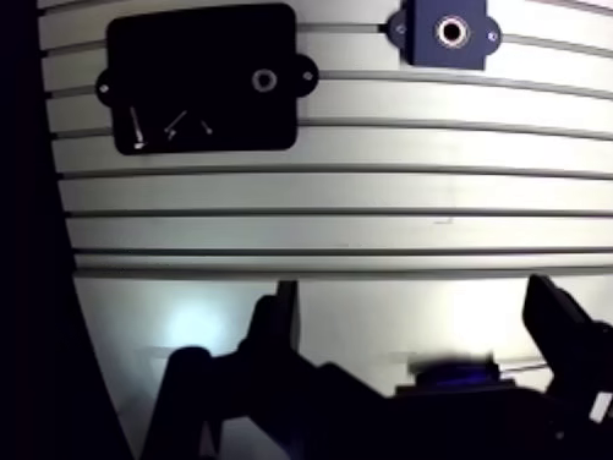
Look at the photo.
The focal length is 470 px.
How far off is the surface at [378, 222] from whoever took this picture?
52.3 cm
Checking: how far is the surface at [420, 376] from my camera right now?
59.3 cm
Tell me how far it is between the surface at [378, 283] and the surface at [492, 148].
20.3 cm
Need depth of the surface at [337, 296] from the camera.
55.3 cm
Tell me the distance between the camera and the surface at [479, 351].
57.9 cm
I want to know how far the surface at [193, 242] is from the camera.
54.2 cm
